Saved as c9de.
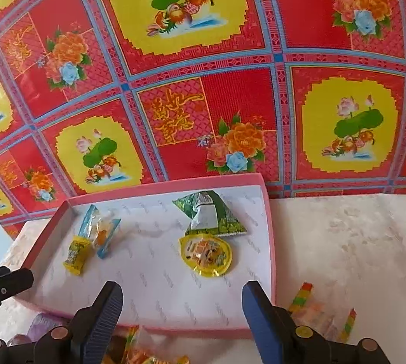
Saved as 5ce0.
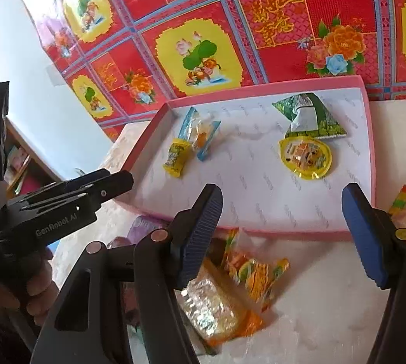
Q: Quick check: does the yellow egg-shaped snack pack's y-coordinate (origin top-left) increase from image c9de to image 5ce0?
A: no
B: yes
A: A
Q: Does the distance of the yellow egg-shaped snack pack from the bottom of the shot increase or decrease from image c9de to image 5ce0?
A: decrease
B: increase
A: B
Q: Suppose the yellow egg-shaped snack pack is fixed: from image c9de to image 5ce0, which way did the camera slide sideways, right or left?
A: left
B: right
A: A
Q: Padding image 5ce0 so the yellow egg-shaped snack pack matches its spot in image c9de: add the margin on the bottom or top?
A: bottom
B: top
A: B
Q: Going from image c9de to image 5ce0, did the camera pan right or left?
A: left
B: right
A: A
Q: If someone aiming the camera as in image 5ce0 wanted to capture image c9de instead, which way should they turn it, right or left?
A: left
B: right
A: B
